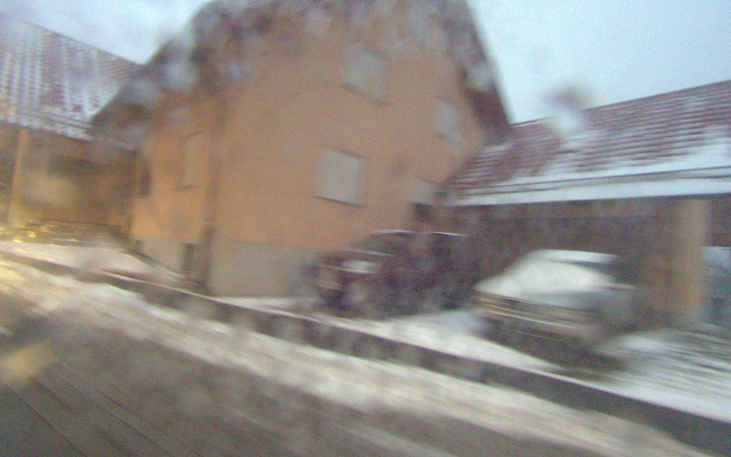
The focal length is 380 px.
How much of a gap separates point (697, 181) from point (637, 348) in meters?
3.52

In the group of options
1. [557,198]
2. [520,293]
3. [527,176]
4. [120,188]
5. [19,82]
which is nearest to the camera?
[520,293]

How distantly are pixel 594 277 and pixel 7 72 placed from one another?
16.1 metres

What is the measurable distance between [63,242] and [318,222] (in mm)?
7875

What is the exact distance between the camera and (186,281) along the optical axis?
7.70 meters

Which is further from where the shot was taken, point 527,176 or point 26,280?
point 527,176

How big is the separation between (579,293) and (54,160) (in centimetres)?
1497

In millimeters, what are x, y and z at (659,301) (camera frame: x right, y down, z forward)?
(6196, 1285, 7965)

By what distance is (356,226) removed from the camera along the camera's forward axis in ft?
31.0

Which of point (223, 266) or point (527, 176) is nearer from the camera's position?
point (223, 266)

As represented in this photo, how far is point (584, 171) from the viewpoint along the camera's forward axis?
30.8 ft

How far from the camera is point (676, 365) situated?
5268mm

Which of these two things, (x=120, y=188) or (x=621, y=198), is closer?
(x=621, y=198)

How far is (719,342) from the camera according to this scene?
6918 millimetres

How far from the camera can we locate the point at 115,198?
13.0 meters

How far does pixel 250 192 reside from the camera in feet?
24.2

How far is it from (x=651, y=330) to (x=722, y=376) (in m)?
2.80

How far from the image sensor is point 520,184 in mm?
9777

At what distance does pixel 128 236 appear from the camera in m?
11.5

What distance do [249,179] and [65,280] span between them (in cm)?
337

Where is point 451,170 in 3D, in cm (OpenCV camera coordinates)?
(281, -220, 1249)

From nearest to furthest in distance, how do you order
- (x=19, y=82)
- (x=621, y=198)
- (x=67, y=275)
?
(x=67, y=275) → (x=621, y=198) → (x=19, y=82)

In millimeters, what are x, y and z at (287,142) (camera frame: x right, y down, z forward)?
(-1688, -1966, 7963)
